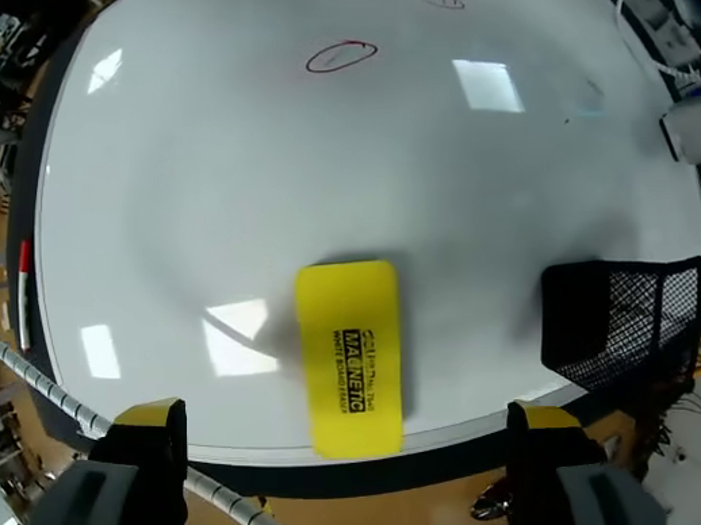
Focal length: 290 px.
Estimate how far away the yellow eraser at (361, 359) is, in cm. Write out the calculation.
True span: about 4.8 cm
Opposite edges: (304, 363), (400, 357)
Span in pixels = sqrt((400 - 304)^2 + (363 - 357)^2) = 96 px
Depth = focal length * true span / span in pixels = 290 * 4.8 / 96 = 14.5 cm
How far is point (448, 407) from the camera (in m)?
0.165
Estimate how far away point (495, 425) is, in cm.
16.5
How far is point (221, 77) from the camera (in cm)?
15.4
